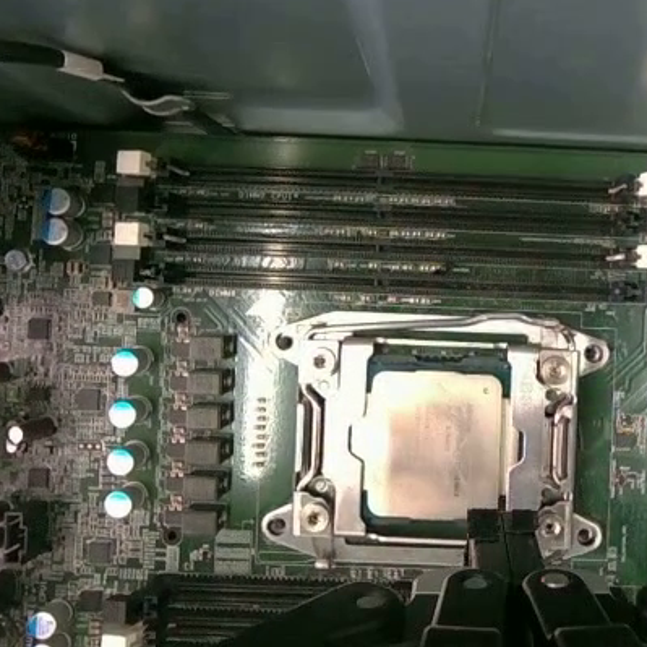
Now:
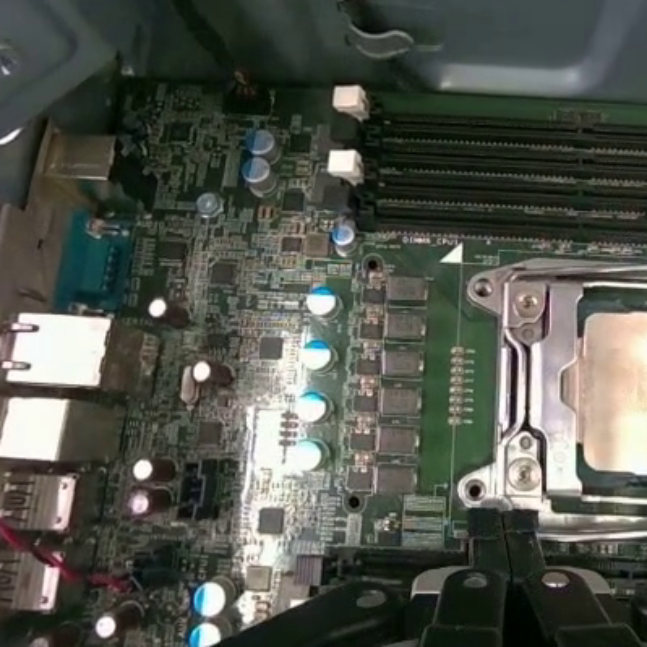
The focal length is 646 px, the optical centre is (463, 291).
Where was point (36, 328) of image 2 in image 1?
out of view
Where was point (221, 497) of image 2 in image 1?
[53, 533]
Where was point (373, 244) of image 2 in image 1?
[180, 297]
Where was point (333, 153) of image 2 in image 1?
[117, 224]
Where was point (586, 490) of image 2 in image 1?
[369, 530]
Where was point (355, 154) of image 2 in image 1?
[140, 226]
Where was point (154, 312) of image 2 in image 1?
out of view
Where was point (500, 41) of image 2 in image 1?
[285, 96]
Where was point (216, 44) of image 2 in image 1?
out of view
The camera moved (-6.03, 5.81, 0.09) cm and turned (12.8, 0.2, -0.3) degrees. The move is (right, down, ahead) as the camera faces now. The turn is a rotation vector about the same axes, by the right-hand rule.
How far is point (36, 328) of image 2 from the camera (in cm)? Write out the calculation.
In image 1: out of view, so can't triangulate
Depth: about 15.0 cm
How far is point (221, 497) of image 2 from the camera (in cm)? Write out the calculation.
In image 1: (53, 533)
Lens distortion: small
Without the rotation = (53, 533) rotated by (-12.8, -0.2, 0.3) degrees = (-2, 714)
Disparity in x = -2 - 221 = -223 px
Pixels from centre = -2 - 463 = -465 px
Depth = (focal length * move right - pixels from centre * move ahead) / disparity = (646 * (-6.03) - (-465) * 0.09) / (-223) = (-3895.38 - (-41.85)) / (-223) = -3853.53 / (-223) = 17.3 cm
